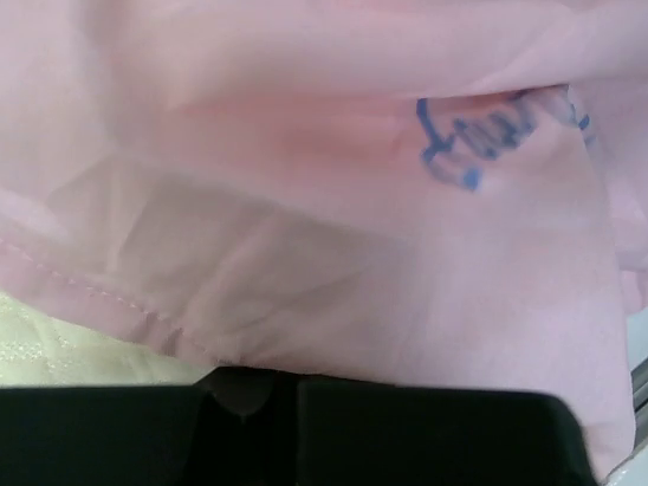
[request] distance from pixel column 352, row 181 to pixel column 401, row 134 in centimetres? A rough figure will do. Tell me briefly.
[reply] Roughly 3 centimetres.
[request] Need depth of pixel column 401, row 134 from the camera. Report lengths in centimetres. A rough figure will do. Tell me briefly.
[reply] 20 centimetres from the camera.
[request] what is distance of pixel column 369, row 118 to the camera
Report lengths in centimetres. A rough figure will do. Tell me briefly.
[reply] Somewhere near 20 centimetres.
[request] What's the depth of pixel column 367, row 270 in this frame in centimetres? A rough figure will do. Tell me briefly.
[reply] Around 18 centimetres.
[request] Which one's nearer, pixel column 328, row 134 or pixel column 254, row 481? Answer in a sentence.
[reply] Pixel column 254, row 481 sits closer.
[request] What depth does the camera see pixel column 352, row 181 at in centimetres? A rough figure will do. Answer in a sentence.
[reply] Its depth is about 19 centimetres.
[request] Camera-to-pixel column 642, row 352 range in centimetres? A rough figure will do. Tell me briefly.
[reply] Depth: 30 centimetres.
